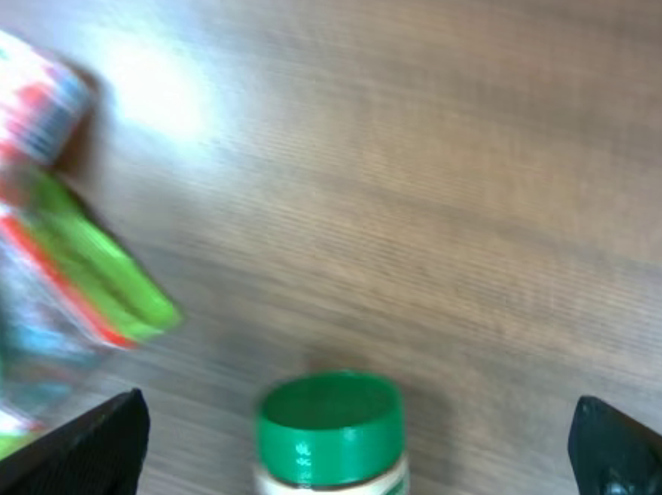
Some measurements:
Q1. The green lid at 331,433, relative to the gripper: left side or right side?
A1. Left

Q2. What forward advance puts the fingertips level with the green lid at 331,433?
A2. 0.066 metres

